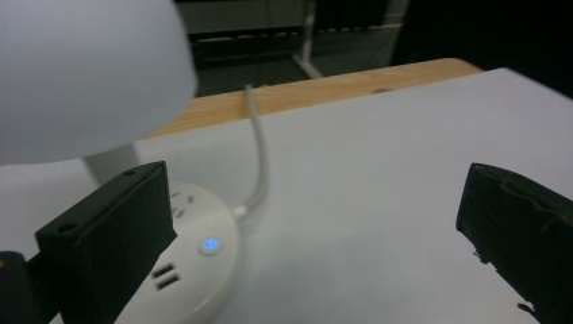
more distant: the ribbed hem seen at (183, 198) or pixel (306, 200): Not found
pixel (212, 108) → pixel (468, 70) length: 46.4 cm
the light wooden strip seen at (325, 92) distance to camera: 43.8 cm
